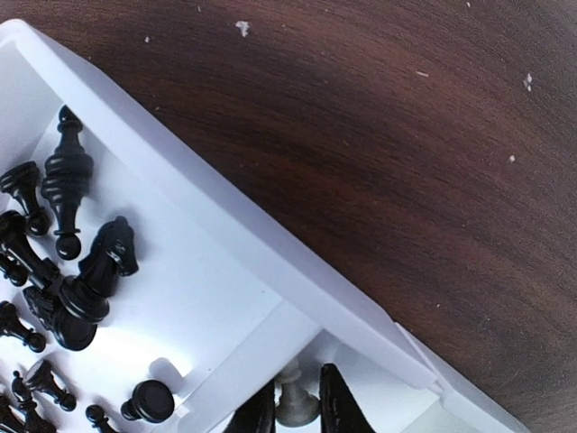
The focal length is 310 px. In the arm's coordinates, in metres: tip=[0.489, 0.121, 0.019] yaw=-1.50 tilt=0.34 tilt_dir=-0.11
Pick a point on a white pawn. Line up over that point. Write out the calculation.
White pawn: pixel (297, 409)
Where the gripper would land: (297, 377)
Offset right in the image ≈ 0.000 m
Offset up in the image ≈ -0.007 m
Image right, in the arm's axes = (cos(yaw), sin(yaw)) = (cos(-1.50), sin(-1.50)) = (0.071, -0.997)
Image up, in the arm's axes = (-sin(yaw), cos(yaw)) = (0.997, 0.071)
Move = offset right * image right + offset up * image up = 0.000 * (0.071, -0.997) + (-0.007) * (0.997, 0.071) = (-0.007, 0.000) m
Goal = tip + move = (0.489, 0.121) + (-0.007, 0.000) = (0.482, 0.121) m
Distance to move = sqrt((-0.007)^2 + 0.000^2) = 0.007 m
Lined up before moving (within 0.02 m)? 0.007 < 0.02, so yes
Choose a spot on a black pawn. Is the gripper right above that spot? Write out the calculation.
Black pawn: pixel (68, 167)
Where the gripper would land: (297, 377)
Offset right in the image ≈ -0.064 m
Offset up in the image ≈ 0.071 m
Image right, in the arm's axes = (cos(yaw), sin(yaw)) = (cos(-1.50), sin(-1.50)) = (0.071, -0.997)
Image up, in the arm's axes = (-sin(yaw), cos(yaw)) = (0.997, 0.071)
Move = offset right * image right + offset up * image up = -0.064 * (0.071, -0.997) + 0.071 * (0.997, 0.071) = (0.066, 0.069) m
Goal = tip + move = (0.489, 0.121) + (0.066, 0.069) = (0.555, 0.190) m
Distance to move = sqrt(0.066^2 + 0.069^2) = 0.095 m
Lined up (within 0.02 m)? 0.095 >= 0.02, so no
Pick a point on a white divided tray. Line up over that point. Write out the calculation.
White divided tray: pixel (229, 298)
Where the gripper would land: (297, 377)
Offset right in the image ≈ -0.021 m
Offset up in the image ≈ 0.030 m
Image right, in the arm's axes = (cos(yaw), sin(yaw)) = (cos(-1.50), sin(-1.50)) = (0.071, -0.997)
Image up, in the arm's axes = (-sin(yaw), cos(yaw)) = (0.997, 0.071)
Move = offset right * image right + offset up * image up = -0.021 * (0.071, -0.997) + 0.030 * (0.997, 0.071) = (0.028, 0.023) m
Goal = tip + move = (0.489, 0.121) + (0.028, 0.023) = (0.517, 0.144) m
Distance to move = sqrt(0.028^2 + 0.023^2) = 0.036 m
Lined up before moving (within 0.02 m)? 0.036 >= 0.02, so no
